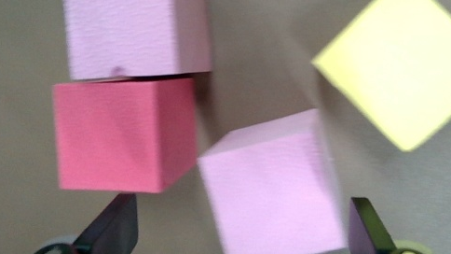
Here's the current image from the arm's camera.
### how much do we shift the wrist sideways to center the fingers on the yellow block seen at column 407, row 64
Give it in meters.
0.076 meters right

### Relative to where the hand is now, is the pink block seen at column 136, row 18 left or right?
Left

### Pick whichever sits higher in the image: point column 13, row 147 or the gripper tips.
Point column 13, row 147

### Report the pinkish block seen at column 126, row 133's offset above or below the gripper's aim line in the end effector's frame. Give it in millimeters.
31 millimeters up

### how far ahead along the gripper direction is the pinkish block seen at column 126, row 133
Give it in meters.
0.028 meters

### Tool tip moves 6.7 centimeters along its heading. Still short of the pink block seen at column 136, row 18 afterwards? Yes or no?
No

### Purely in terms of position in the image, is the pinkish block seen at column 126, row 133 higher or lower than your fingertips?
Higher

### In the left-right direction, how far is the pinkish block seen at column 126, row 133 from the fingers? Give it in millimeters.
64 millimeters left

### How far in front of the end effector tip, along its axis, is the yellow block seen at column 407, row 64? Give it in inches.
0.4 inches

